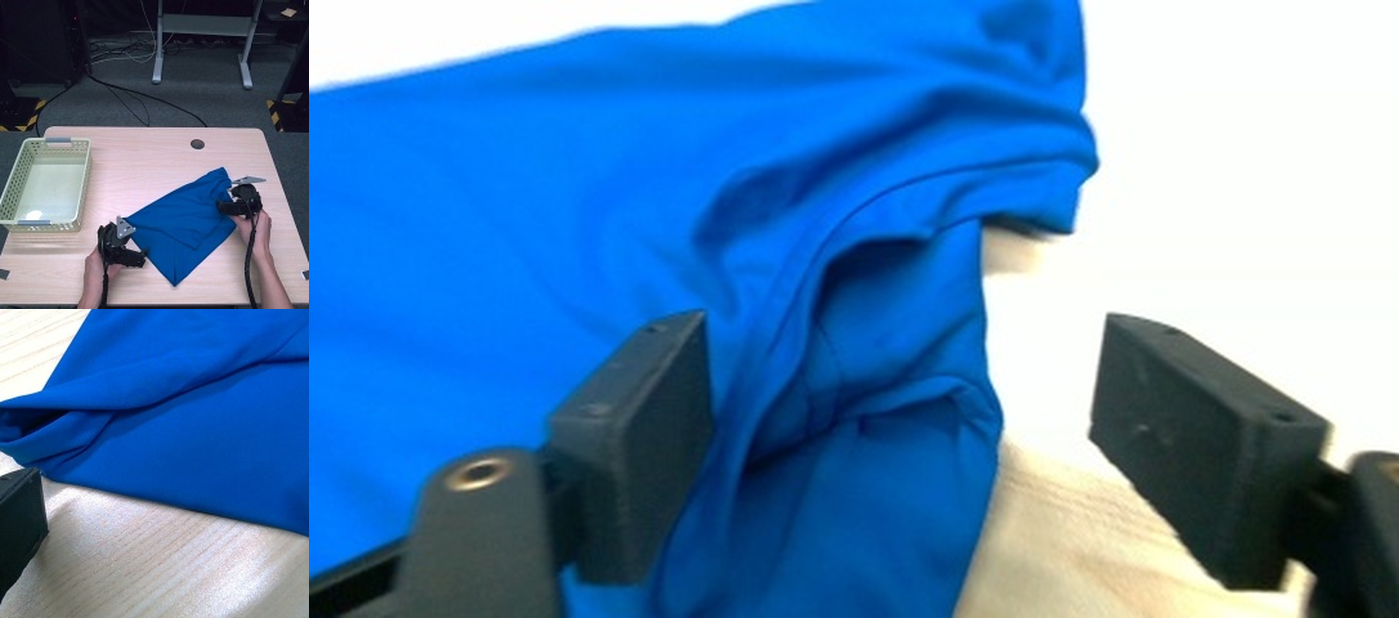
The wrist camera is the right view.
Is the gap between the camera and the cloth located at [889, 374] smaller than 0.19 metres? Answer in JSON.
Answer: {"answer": true}
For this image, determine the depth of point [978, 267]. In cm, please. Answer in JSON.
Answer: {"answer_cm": 13.1}
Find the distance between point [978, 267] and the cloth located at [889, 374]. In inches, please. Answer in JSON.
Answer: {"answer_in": 1.5}
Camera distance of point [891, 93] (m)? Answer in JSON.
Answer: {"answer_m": 0.155}
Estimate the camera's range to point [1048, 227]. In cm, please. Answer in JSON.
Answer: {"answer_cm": 14.4}
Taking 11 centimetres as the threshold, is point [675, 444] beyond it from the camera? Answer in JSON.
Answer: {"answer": false}
